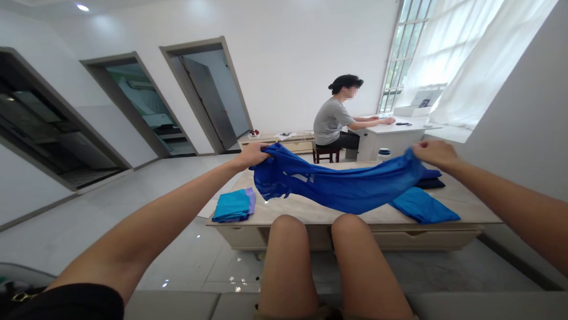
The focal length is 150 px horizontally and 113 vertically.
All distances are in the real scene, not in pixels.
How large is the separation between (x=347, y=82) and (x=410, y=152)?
4.005ft

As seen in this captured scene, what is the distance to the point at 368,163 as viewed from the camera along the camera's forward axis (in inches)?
54.61

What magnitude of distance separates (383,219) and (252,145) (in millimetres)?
703

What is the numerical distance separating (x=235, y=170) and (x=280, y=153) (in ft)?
0.456

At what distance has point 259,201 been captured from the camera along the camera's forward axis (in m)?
0.859

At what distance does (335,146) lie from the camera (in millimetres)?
1597

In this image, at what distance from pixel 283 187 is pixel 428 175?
61.7cm

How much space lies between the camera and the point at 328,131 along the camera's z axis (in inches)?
61.14

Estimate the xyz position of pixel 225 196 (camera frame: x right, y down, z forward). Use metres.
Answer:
(-0.333, 0.276, 0.843)

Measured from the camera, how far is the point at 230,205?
0.763 metres

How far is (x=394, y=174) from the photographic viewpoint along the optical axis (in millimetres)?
485

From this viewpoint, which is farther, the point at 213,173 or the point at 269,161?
the point at 269,161

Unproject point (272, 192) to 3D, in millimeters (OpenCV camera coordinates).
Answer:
(-47, 180, 616)

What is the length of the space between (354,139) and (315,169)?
133.3cm

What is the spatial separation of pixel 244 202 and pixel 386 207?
0.713m

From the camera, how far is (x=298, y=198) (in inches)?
34.60

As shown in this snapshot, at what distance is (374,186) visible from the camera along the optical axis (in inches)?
19.88

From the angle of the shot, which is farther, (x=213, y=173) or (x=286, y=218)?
(x=286, y=218)

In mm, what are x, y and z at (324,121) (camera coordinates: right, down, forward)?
(406, -514, 1510)

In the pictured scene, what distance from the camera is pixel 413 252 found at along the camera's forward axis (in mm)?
745
